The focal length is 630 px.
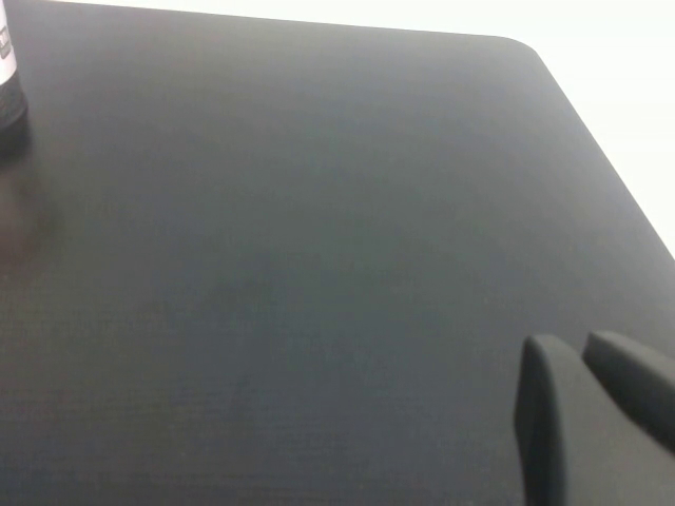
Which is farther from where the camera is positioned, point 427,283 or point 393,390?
point 427,283

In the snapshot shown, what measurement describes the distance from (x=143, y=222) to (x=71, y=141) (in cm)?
8.6

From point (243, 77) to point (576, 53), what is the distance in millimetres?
298

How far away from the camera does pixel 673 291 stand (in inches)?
13.69

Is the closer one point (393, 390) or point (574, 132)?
point (393, 390)

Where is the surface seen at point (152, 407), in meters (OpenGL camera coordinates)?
(-0.070, -0.058, -0.253)

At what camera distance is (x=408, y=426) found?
10.30 inches

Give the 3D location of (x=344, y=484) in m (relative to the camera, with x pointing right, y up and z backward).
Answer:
(0.006, -0.084, -0.239)

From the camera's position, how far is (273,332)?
0.288 meters

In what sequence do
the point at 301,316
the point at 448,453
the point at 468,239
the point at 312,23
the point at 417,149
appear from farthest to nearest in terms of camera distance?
the point at 312,23 > the point at 417,149 > the point at 468,239 > the point at 301,316 > the point at 448,453

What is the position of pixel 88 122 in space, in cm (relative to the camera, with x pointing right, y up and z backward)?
(-14.7, 8.4, -39.2)

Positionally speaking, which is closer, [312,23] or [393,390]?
[393,390]

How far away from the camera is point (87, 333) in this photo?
27.5 centimetres

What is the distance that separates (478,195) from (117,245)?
8.34 inches

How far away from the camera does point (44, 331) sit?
0.893 ft

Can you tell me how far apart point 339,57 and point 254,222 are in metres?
0.220

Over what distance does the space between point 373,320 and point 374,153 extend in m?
0.146

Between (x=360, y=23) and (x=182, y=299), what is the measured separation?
0.375 m

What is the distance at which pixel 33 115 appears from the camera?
1.280 ft

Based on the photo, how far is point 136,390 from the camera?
10.12 inches

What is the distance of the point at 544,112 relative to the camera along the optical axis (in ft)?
1.577

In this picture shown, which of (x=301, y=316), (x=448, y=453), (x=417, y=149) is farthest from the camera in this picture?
(x=417, y=149)

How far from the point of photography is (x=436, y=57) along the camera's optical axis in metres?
0.526
